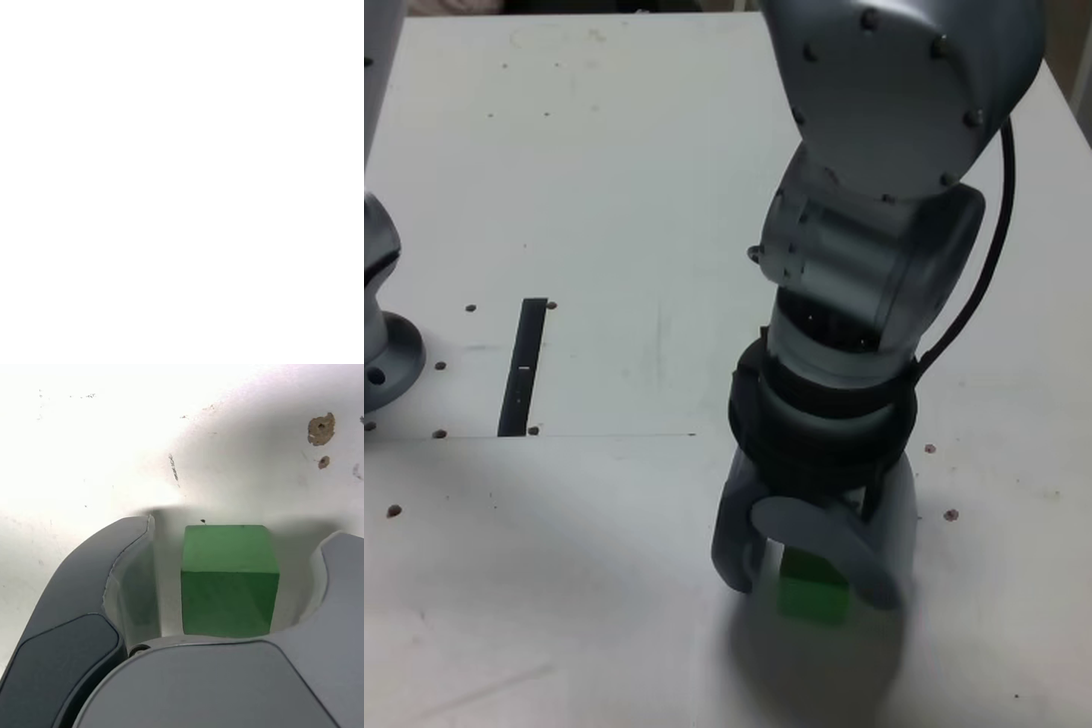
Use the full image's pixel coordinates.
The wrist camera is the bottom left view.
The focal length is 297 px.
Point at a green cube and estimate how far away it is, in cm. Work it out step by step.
Location: (229, 580)
Edges: (180, 580), (278, 582)
Apparent size = sqrt((278 - 180)**2 + (582 - 580)**2) = 98 px
True size ~ 3.9 cm
Distance from the camera = focal length * true size / apparent size = 297 * 3.9 / 98 = 11.8 cm
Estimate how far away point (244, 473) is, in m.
0.135
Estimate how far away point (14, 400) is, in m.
0.134
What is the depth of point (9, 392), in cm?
13.3
